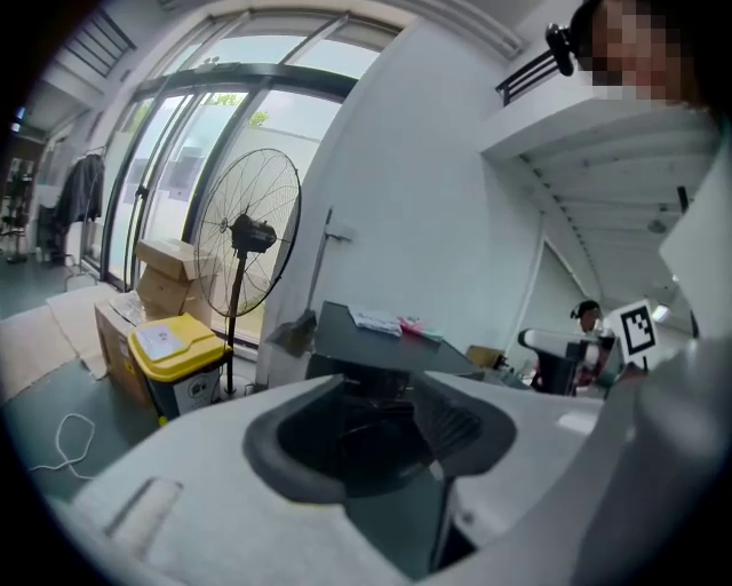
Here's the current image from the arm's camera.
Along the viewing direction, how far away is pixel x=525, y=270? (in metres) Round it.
about 1.47 meters

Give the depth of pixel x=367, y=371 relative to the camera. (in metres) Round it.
about 0.39 meters

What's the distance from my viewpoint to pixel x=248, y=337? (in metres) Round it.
about 1.31 meters

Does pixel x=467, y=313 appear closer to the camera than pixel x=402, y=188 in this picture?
no

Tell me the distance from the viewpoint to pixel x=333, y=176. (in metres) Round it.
about 0.93 meters

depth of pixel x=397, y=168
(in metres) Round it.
about 1.00 meters

